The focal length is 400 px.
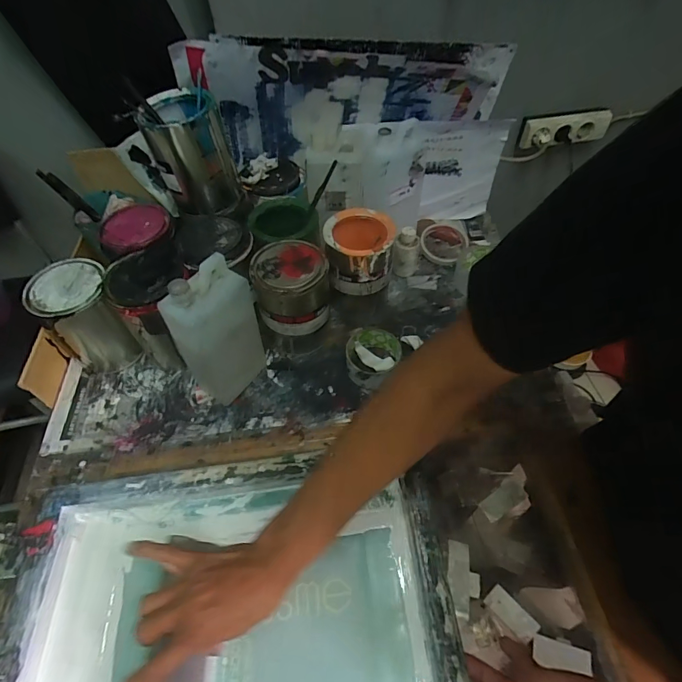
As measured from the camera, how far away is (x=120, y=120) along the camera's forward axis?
2.384 ft

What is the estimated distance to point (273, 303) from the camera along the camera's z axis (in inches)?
22.38

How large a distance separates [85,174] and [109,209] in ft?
0.256

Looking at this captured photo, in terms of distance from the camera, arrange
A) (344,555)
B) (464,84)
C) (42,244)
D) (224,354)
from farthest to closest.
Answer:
(42,244), (464,84), (224,354), (344,555)

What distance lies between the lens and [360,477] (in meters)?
0.365

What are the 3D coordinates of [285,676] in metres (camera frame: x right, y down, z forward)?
(-0.057, 0.346, 0.416)

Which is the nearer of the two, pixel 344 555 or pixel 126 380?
pixel 344 555

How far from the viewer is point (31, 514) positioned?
515 millimetres

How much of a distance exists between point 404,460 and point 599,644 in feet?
0.988

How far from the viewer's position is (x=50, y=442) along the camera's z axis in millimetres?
574

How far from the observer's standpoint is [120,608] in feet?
1.491

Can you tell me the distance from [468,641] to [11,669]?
0.458 meters

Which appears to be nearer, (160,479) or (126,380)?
(160,479)

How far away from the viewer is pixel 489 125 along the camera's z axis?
2.261ft

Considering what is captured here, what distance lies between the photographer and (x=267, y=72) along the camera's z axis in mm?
582

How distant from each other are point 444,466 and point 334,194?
464mm

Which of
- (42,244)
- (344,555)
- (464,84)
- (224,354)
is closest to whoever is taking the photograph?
(344,555)

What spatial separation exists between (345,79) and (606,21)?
0.679 m

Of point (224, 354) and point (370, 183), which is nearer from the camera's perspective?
point (224, 354)

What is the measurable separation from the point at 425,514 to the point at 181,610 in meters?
0.265

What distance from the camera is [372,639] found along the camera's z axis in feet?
1.410

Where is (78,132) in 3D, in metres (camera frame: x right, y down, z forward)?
(-0.486, -0.387, 0.748)

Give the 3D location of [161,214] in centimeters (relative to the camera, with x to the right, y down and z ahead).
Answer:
(-28.1, -19.8, 63.0)
